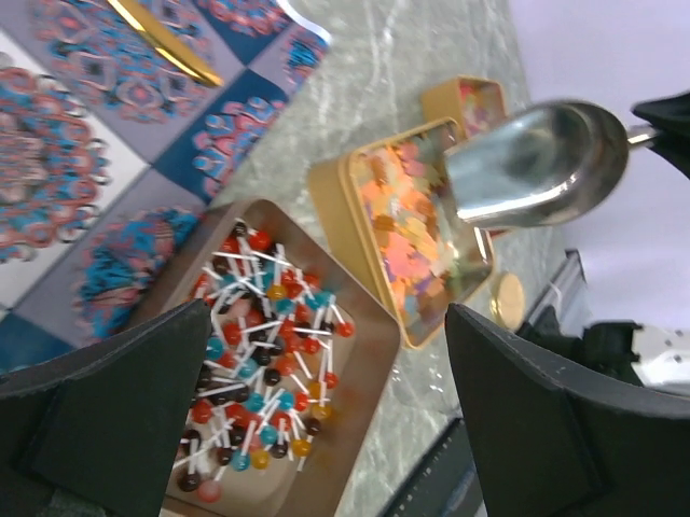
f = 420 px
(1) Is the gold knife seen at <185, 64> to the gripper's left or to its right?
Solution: left
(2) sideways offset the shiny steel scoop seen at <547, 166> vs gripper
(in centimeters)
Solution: 18.5 centimeters right
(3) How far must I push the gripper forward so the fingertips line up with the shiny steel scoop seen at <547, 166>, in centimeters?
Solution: 22.5 centimeters
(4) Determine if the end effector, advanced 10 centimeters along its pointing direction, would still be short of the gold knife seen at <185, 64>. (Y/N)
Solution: Y
